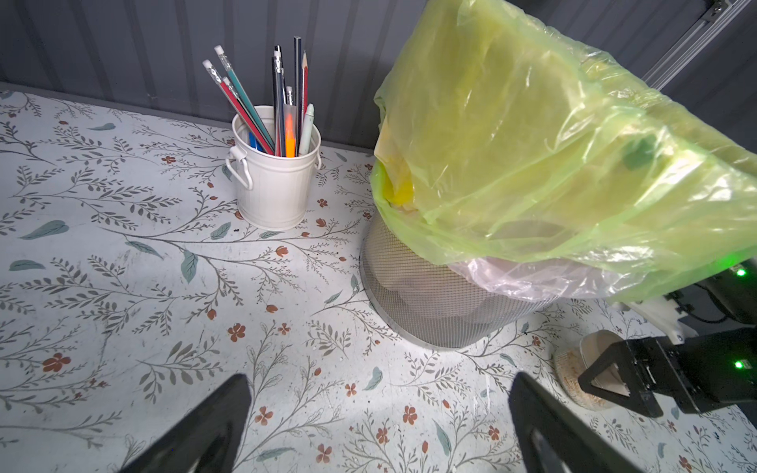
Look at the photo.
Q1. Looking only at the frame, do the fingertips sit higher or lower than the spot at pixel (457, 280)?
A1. Lower

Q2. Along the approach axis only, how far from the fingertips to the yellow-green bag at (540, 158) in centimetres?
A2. ~6 cm

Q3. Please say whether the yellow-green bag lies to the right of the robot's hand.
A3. Yep

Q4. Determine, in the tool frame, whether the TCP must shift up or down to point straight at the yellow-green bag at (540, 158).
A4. Up

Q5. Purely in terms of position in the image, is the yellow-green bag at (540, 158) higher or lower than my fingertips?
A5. Higher

